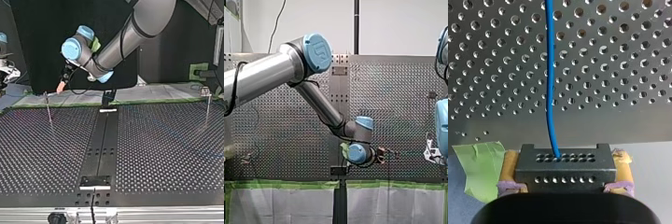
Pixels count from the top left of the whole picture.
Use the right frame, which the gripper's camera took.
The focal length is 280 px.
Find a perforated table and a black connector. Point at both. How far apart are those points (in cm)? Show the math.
Perforated table: at (667, 70), depth: about 29.0 cm
Black connector: at (565, 165), depth: about 10.5 cm
Offset across the image: about 12.7 cm
Depth offset = 29.0 - 10.5 = 18.5 cm
Straight-line distance = sqrt(offset across the image^2 + depth offset^2) = sqrt(12.7^2 + 18.5^2) = 22.4 cm
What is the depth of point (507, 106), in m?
0.334
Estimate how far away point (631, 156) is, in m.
0.394
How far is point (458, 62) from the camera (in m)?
0.298
